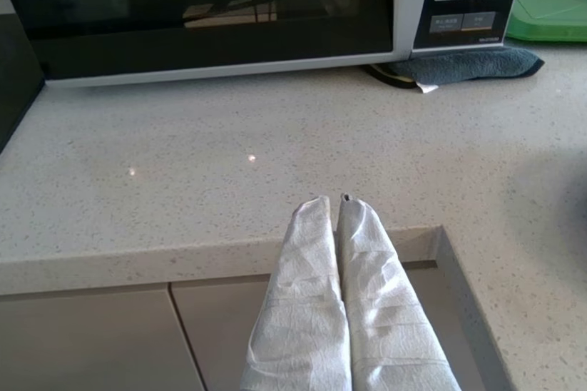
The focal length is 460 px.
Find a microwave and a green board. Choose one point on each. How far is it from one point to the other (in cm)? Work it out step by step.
Microwave: at (115, 31), depth: about 44.2 cm
Green board: at (559, 16), depth: about 56.6 cm
Gap across the image: about 51.1 cm
Depth gap = 56.6 - 44.2 = 12.4 cm
Straight-line distance = sqrt(gap across the image^2 + depth gap^2) = sqrt(51.1^2 + 12.4^2) = 52.6 cm
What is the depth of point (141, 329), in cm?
43.1
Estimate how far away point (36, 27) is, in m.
0.435
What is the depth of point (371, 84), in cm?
50.9
